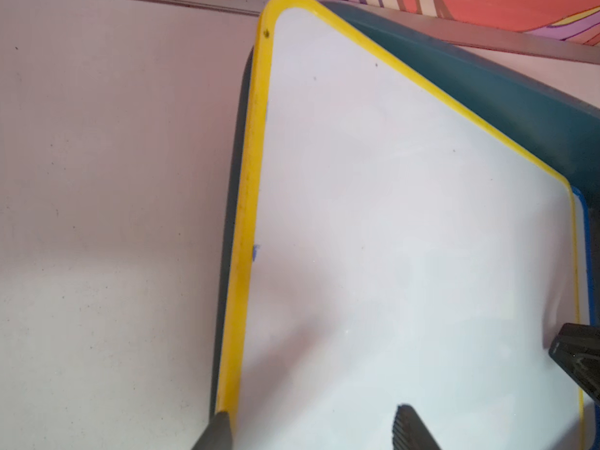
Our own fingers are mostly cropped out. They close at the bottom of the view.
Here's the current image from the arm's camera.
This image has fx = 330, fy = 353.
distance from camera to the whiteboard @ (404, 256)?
150 millimeters from the camera.
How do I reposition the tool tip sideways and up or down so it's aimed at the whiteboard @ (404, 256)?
Roughly 48 millimeters to the right and 18 millimeters up.
